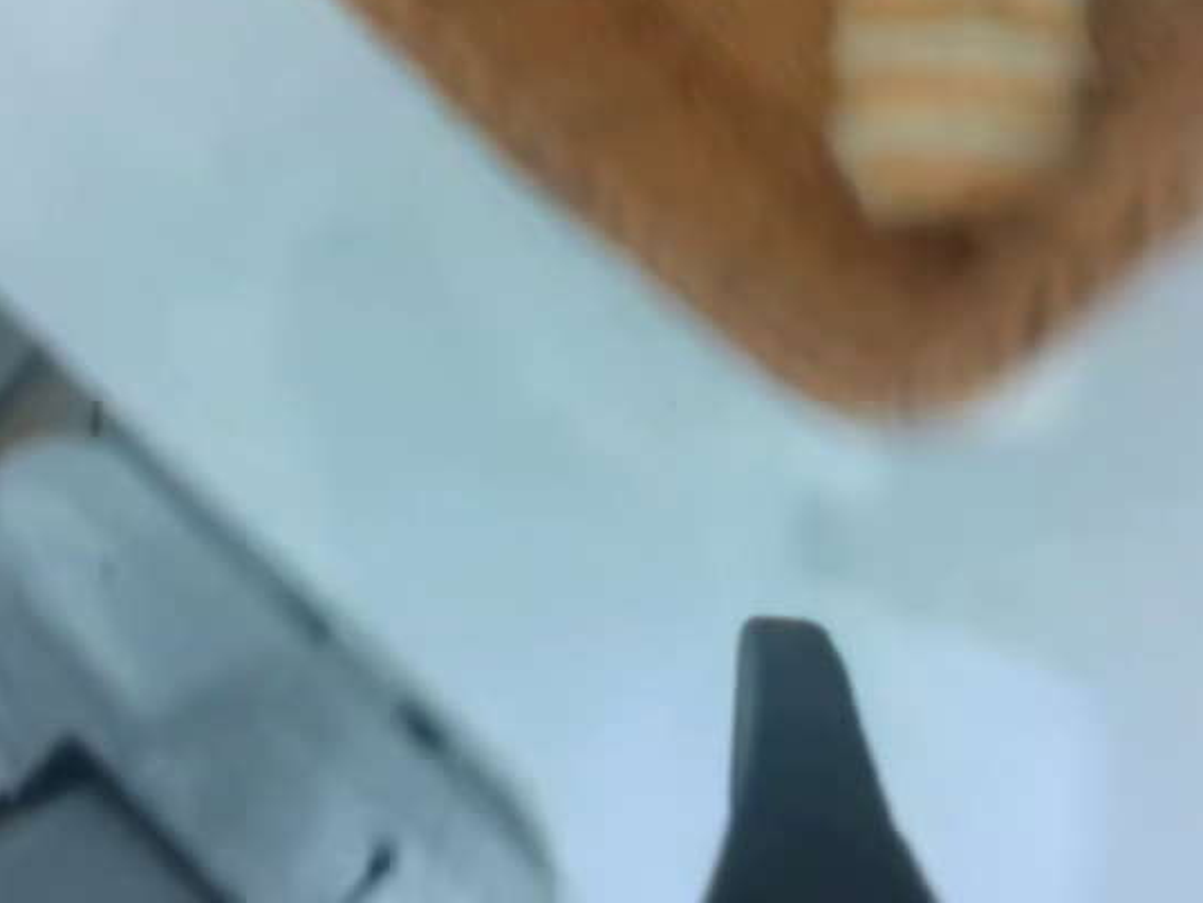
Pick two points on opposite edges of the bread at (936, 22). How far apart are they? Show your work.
Physical span ≈ 5.7 cm
Opposite edges: (834, 18), (1087, 30)
Apparent span = √((1087 - 834)² + (30 - 18)²) = 253 px
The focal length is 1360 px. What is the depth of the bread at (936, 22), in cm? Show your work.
Depth = focal length · physical span / apparent span = 1360 · 5.7 / 253 = 30.6 cm
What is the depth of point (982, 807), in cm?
39.0
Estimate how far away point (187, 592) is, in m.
0.760
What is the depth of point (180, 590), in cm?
76.1
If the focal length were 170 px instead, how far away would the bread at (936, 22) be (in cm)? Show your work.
Depth = focal length · physical span / apparent span = 170 · 5.7 / 253 = 3.8 cm
